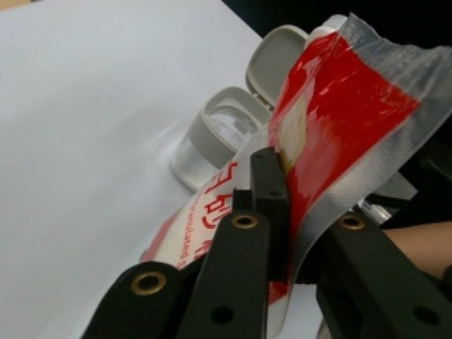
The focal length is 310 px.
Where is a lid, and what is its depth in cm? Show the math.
Location: (278, 50)
Edges: (257, 93), (291, 25)
Apparent span = √((291 − 257)² + (93 − 25)²) = 76 px
True span ≈ 7.5 cm
Depth = focal length × true span ÷ apparent span = 310 × 7.5 ÷ 76 = 30.6 cm
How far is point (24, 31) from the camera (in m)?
0.34
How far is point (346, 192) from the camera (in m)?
0.07
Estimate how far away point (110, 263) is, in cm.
27.8
